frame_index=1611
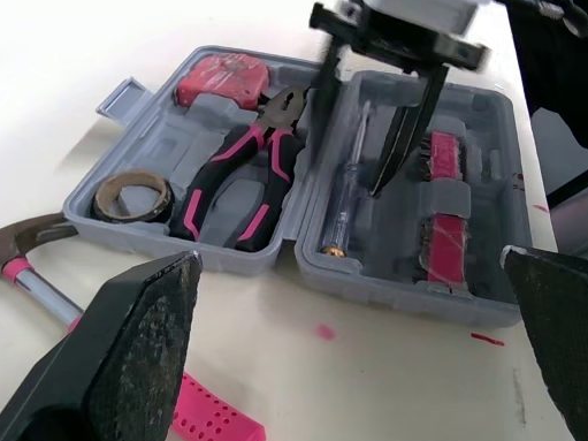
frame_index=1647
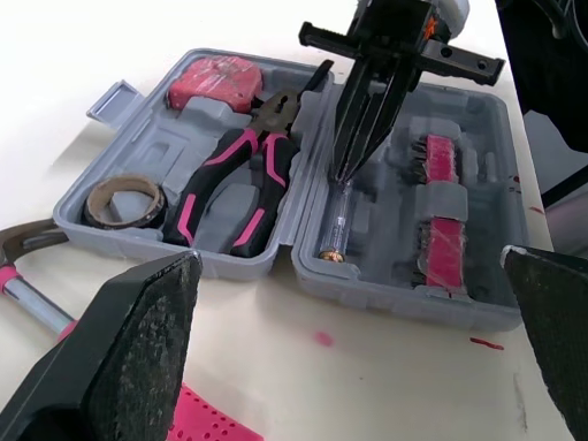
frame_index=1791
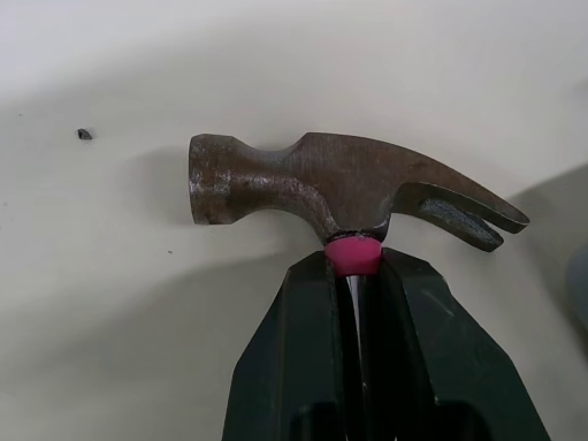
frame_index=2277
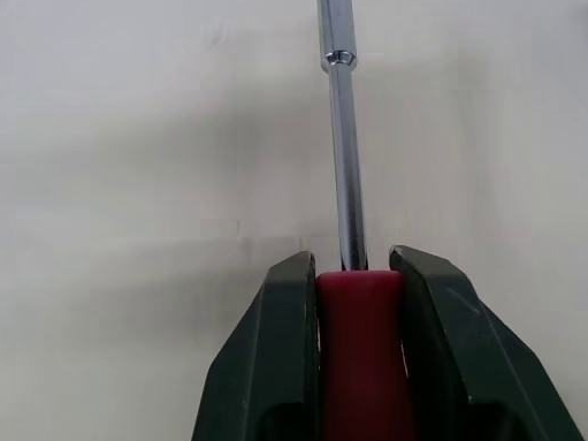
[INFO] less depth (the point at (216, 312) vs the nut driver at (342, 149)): the nut driver at (342, 149)
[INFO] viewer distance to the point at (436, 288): 7 cm
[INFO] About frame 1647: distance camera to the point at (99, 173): 26 cm
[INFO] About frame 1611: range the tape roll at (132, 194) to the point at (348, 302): 13 cm
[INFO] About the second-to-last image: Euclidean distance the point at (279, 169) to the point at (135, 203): 4 cm
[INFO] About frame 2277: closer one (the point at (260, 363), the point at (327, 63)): the point at (260, 363)
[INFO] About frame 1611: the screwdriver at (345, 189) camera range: 26 cm
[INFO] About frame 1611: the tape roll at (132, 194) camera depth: 25 cm
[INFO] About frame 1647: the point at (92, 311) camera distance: 7 cm
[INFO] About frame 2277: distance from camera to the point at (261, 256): 13 cm
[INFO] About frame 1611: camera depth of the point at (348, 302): 22 cm
